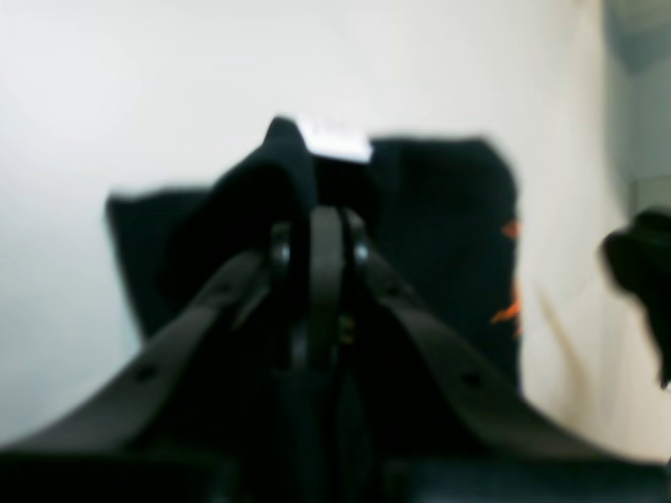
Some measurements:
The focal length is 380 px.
Question: I'm trying to figure out if the spot at pixel (169, 162) or the spot at pixel (19, 369) is closer to the camera. Which?
Answer: the spot at pixel (19, 369)

